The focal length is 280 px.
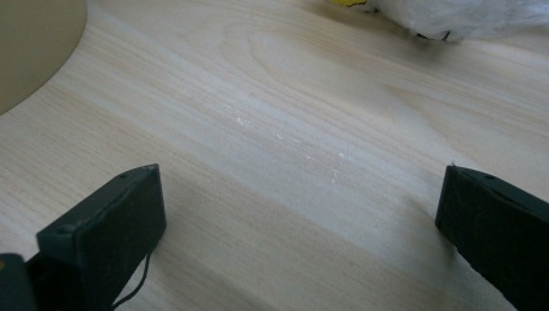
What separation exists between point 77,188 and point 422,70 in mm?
152

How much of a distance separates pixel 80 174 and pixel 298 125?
86mm

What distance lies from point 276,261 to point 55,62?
0.13m

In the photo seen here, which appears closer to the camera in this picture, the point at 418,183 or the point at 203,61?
the point at 418,183

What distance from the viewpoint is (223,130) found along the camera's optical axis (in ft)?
0.38

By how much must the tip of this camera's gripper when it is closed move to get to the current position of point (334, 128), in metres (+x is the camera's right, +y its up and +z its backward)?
(0.016, 0.017, -0.002)

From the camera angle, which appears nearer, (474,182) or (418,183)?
(474,182)

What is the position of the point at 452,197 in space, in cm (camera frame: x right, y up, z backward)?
(5.0, -1.2, -7.8)

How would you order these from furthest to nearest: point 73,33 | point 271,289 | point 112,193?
point 73,33 → point 271,289 → point 112,193

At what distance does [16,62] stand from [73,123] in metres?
0.03

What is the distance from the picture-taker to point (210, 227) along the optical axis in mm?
97

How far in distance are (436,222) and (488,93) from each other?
2.69 inches

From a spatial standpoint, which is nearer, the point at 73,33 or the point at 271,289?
the point at 271,289

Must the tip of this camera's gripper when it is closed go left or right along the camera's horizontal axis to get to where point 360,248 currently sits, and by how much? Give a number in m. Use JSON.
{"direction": "right", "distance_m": 0.020}

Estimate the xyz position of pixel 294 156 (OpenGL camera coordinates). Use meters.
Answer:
(0.008, 0.000, -0.109)

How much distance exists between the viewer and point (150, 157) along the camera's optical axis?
109 millimetres

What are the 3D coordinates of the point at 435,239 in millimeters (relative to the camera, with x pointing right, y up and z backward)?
(55, -28, -95)

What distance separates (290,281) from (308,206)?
0.083ft

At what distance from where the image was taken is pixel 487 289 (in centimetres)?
8.7

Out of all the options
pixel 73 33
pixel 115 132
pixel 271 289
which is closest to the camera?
pixel 271 289

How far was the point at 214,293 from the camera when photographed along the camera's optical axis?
8.7cm

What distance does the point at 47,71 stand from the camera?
0.411ft

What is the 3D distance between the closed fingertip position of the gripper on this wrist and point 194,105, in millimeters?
52

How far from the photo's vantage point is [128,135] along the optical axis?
0.11 metres

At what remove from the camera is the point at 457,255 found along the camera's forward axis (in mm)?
92

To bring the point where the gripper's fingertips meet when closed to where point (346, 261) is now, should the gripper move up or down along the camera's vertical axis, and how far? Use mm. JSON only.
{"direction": "down", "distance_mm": 28}

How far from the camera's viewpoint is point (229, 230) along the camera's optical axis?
0.10 metres
